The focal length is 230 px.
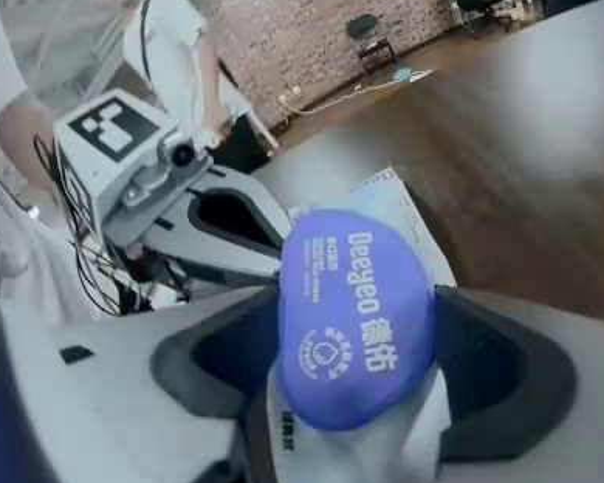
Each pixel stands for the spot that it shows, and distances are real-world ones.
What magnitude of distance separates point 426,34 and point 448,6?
54.1cm

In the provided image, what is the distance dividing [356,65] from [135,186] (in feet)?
11.355

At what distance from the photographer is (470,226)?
0.127 m

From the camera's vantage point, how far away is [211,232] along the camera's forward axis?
0.154 meters

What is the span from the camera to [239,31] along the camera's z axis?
2.343 m

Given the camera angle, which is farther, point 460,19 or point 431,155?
point 460,19

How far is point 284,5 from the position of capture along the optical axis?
6.681 ft

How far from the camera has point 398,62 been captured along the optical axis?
7.435 feet

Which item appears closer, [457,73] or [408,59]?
[457,73]

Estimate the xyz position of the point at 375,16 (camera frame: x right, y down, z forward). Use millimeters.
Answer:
(843, -2872, 1992)

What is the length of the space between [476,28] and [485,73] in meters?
3.404

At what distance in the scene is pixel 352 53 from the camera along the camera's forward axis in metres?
2.424

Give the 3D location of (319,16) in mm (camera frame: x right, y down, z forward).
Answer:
(91, -2838, 2102)

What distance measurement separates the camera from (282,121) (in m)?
3.287

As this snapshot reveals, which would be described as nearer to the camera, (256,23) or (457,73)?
(457,73)

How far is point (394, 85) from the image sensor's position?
200.0 cm

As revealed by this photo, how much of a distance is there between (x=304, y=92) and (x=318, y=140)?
10.629ft
